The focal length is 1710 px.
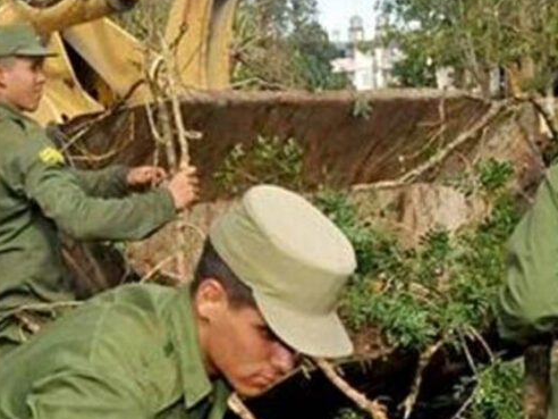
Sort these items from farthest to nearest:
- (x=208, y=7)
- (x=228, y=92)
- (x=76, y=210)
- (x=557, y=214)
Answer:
(x=208, y=7) → (x=228, y=92) → (x=76, y=210) → (x=557, y=214)

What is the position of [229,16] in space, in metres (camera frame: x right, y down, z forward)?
(-0.23, -0.92, 8.14)

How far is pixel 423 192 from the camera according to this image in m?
7.11

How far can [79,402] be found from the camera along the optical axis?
240 centimetres

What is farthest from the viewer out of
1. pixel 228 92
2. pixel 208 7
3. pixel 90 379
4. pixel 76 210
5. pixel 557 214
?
pixel 208 7

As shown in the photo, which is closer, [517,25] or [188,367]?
[188,367]

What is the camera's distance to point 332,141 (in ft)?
24.2

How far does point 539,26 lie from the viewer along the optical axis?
31.3 metres

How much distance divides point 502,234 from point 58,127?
1734 millimetres

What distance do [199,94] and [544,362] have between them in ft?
7.60

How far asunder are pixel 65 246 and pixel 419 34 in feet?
97.7

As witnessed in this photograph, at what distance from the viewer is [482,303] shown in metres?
5.69

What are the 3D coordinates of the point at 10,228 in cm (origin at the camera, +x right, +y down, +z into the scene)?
(-88, 6, 563)

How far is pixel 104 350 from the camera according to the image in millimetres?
2479

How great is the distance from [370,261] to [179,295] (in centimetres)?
327

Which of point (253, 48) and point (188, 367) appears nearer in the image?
point (188, 367)

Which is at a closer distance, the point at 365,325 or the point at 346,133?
the point at 365,325

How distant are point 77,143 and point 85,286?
2.12 ft

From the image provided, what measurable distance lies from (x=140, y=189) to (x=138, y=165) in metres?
0.60

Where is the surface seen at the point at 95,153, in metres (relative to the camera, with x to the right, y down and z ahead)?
(-0.69, -0.21, 6.46)

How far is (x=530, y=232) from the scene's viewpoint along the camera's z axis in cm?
399

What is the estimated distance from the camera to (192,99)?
21.2 feet

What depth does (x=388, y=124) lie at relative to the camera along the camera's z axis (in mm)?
7581
